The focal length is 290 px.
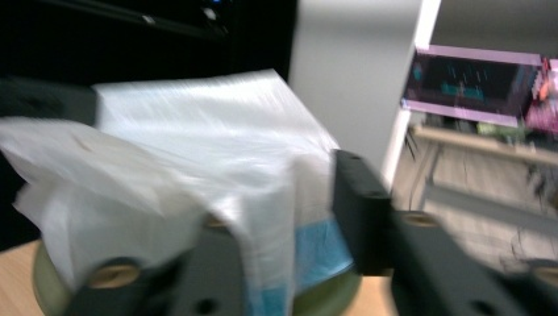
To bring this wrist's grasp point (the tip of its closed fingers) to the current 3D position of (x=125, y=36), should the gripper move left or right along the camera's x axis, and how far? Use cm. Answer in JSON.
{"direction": "left", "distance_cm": 62.4}

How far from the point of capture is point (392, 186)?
2.68m

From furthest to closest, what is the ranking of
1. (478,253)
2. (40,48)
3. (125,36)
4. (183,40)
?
1. (478,253)
2. (183,40)
3. (125,36)
4. (40,48)

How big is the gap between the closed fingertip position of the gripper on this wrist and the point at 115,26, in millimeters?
1281

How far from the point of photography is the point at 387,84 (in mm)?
1662

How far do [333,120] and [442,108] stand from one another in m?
0.63

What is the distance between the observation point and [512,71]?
1472 mm

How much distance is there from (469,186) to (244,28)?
2.80m

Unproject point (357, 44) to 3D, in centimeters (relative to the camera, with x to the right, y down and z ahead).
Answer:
(46.7, -67.0, 168.6)

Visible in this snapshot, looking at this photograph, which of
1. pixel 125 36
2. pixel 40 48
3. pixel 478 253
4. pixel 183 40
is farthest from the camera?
pixel 478 253

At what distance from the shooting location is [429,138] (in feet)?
4.57

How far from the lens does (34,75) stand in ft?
3.13

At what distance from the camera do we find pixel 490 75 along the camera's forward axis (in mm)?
1514

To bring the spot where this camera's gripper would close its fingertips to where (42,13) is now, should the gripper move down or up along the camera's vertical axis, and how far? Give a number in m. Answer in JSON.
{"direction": "up", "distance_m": 0.470}

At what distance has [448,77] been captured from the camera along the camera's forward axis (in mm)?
1591

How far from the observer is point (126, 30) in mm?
1139

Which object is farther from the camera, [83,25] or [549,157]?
[549,157]

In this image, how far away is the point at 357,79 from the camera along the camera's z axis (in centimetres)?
173.6

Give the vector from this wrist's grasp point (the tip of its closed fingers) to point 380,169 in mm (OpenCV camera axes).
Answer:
(628, 66, 1663)

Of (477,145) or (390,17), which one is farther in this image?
(390,17)

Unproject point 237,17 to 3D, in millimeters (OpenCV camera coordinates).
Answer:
(-206, -707, 1442)

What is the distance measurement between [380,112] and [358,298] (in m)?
1.46

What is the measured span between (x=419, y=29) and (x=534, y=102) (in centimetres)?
69.2

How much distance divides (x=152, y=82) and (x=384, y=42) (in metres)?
1.26

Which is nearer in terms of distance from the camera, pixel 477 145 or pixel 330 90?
pixel 477 145

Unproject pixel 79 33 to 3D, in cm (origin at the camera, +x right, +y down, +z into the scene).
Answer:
(-71.1, -44.4, 101.6)

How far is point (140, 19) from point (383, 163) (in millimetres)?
1480
